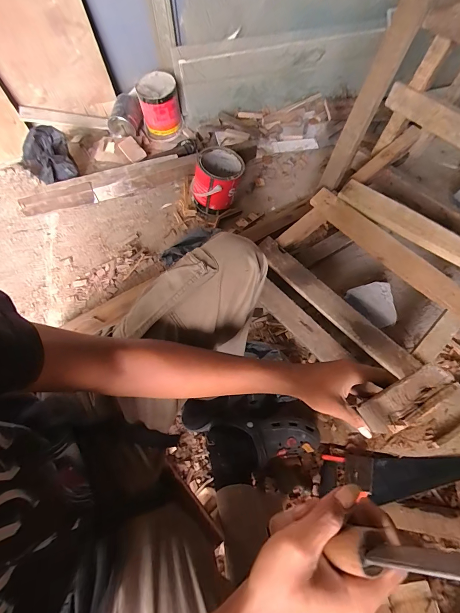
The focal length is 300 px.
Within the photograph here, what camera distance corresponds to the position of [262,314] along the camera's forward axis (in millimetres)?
922

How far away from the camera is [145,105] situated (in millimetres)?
1162

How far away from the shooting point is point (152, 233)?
1059 millimetres

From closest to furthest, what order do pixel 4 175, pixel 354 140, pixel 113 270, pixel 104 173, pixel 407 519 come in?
pixel 407 519, pixel 354 140, pixel 113 270, pixel 104 173, pixel 4 175

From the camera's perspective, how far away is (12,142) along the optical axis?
3.852ft

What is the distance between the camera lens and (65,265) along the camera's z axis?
3.299 ft

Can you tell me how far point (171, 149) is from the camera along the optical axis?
3.943ft

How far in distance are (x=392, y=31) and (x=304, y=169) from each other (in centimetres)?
55.6

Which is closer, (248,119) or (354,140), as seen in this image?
(354,140)

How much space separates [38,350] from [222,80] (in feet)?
4.55

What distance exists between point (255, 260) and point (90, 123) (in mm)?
1222

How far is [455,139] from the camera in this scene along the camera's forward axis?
30.26 inches

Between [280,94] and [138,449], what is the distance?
1469 mm

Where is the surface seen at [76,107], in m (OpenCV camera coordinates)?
(-0.611, -0.794, 1.210)

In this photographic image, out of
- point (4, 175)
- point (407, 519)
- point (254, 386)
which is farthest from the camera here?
point (4, 175)

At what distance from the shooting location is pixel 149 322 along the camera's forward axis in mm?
443

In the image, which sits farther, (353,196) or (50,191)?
(50,191)

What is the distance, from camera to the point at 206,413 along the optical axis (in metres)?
0.73

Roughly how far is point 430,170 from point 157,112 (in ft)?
3.51

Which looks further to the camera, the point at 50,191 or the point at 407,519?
the point at 50,191

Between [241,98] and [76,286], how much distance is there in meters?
0.98

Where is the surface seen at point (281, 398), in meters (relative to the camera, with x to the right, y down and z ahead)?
(0.130, 0.229, 0.757)

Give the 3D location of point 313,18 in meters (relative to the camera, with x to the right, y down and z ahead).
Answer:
(0.321, -1.113, 1.173)
